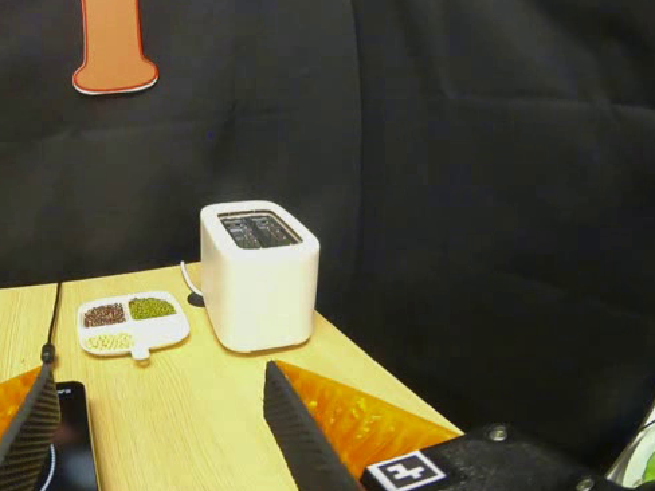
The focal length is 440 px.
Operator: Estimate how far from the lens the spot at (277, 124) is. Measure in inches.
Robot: About 34.0 inches
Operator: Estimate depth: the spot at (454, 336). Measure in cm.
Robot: About 88.1 centimeters
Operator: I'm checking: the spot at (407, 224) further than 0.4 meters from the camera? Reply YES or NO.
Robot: YES
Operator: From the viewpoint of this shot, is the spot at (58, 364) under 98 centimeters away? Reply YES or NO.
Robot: YES
